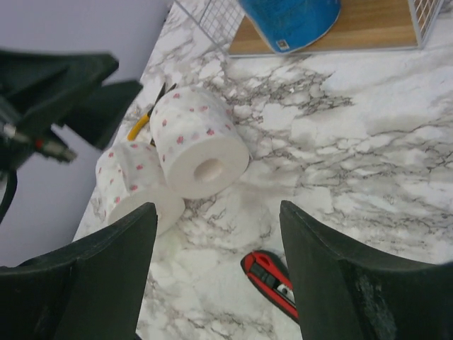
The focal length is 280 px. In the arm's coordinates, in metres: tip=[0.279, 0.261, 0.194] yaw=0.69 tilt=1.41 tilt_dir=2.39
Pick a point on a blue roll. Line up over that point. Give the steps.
Blue roll: pixel (290, 25)
Where the gripper would land: (335, 258)
Offset right in the picture ≈ 0.021 m (measured parallel to the ground, though from here the point appears left of the landing spot)
Offset up in the picture ≈ 0.266 m
Picture right, in the arm's axes = (cos(yaw), sin(yaw)) = (cos(0.69), sin(0.69)) = (0.771, 0.637)
Picture up, in the arm's axes = (-sin(yaw), cos(yaw)) = (-0.637, 0.771)
Move = offset right × picture right + offset up × picture up = 0.021 × (0.771, 0.637) + 0.266 × (-0.637, 0.771) = (-0.153, 0.218) m
Target = tip + move = (0.279, 0.261) + (-0.153, 0.218) = (0.126, 0.479) m
Distance to move = √((-0.153)² + 0.218²) = 0.266 m
Lined up before moving (within 0.02 m)? 0.266 ≥ 0.02, so no
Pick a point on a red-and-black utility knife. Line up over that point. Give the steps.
Red-and-black utility knife: pixel (265, 269)
Where the gripper would land: (335, 258)
Offset right in the picture ≈ -0.071 m
Offset up in the picture ≈ -0.005 m
Picture right, in the arm's axes = (cos(yaw), sin(yaw)) = (cos(0.69), sin(0.69)) = (0.771, 0.637)
Picture up, in the arm's axes = (-sin(yaw), cos(yaw)) = (-0.637, 0.771)
Move = offset right × picture right + offset up × picture up = -0.071 × (0.771, 0.637) + (-0.005) × (-0.637, 0.771) = (-0.052, -0.049) m
Target = tip + move = (0.279, 0.261) + (-0.052, -0.049) = (0.227, 0.212) m
Distance to move = √((-0.052)² + (-0.049)²) = 0.071 m
Lined up before moving (within 0.02 m)? 0.071 ≥ 0.02, so no
